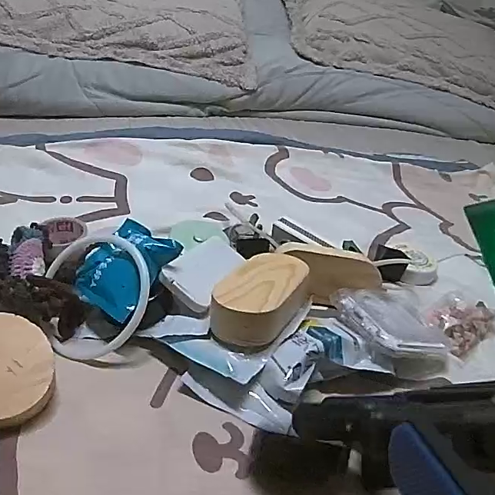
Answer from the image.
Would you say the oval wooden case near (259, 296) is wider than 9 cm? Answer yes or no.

No

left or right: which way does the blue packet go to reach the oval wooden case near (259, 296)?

Right

